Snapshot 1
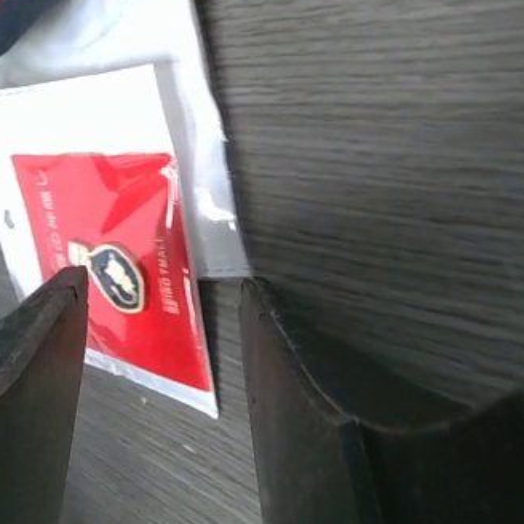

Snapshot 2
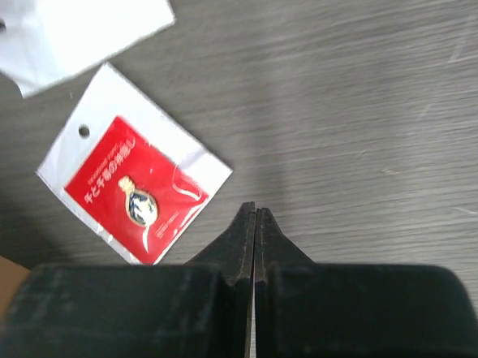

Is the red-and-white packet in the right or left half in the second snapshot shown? Left.
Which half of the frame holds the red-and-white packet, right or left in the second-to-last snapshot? Left.
